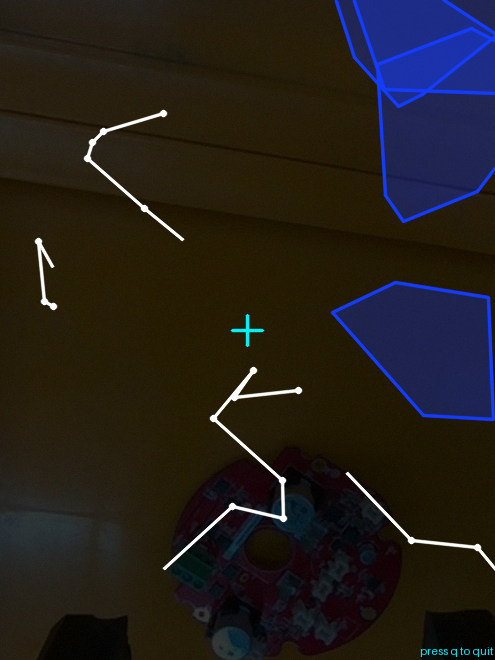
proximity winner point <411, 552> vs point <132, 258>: Point <132, 258>
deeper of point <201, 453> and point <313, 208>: Point <201, 453>
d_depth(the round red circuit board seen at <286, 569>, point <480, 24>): 5.6 cm
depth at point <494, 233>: 16.4 cm
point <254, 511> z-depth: 25.8 cm
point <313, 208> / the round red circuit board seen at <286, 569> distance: 16.3 cm
